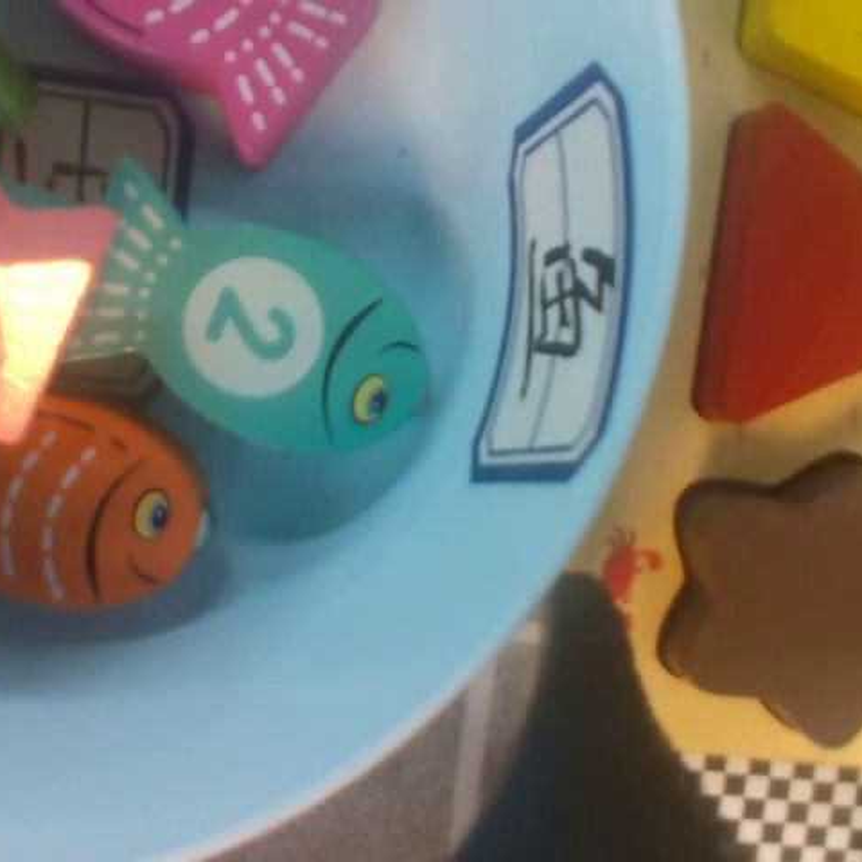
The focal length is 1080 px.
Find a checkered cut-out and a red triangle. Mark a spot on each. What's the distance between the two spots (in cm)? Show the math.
Checkered cut-out: at (792, 812), depth ≈ 13.9 cm
Red triangle: at (832, 282), depth ≈ 12.5 cm
Gap across the image ≈ 6.5 cm
Depth gap = 13.9 - 12.5 = 1.4 cm
Distance = √(gap across the image² + depth gap²) = √(6.5² + 1.4²) = 6.6 cm
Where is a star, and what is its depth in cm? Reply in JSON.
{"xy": [803, 606], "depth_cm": 12.9}
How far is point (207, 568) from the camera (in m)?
0.130
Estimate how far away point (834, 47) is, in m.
0.121
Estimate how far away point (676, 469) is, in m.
0.132
